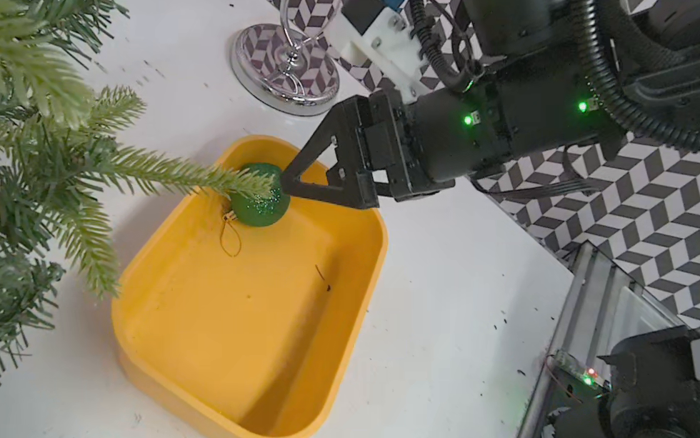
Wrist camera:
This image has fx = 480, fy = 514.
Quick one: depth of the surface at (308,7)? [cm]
About 73.2 cm
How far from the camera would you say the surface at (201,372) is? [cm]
About 36.5 cm
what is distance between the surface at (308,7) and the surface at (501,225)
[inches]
About 16.0 in
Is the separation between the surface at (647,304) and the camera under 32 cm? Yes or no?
No
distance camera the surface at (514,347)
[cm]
About 56.2 cm
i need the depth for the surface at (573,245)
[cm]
About 74.8 cm
